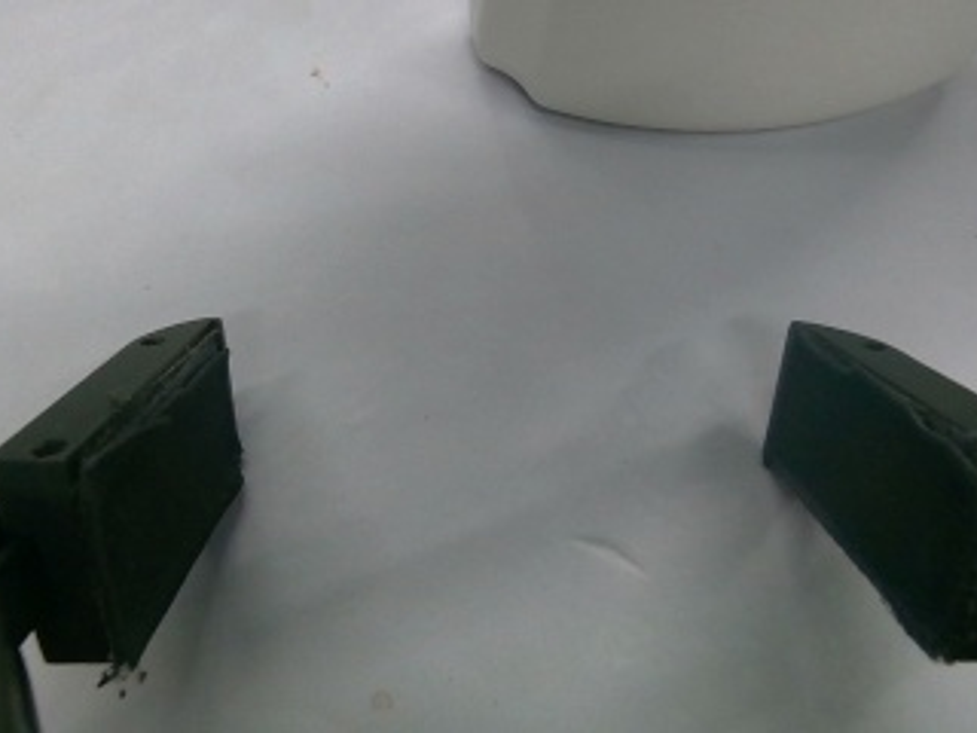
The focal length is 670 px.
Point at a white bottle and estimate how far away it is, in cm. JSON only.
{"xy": [679, 65], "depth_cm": 11.8}
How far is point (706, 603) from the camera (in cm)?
9.5
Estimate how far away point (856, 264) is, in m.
0.12
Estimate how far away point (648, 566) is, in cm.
9.7
